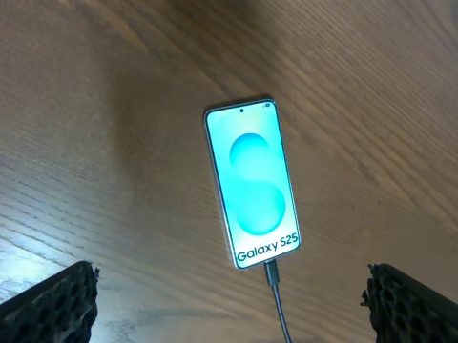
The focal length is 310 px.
- Robot, is the phone located at 242,124 under 10 centimetres from your finger tips?
= No.
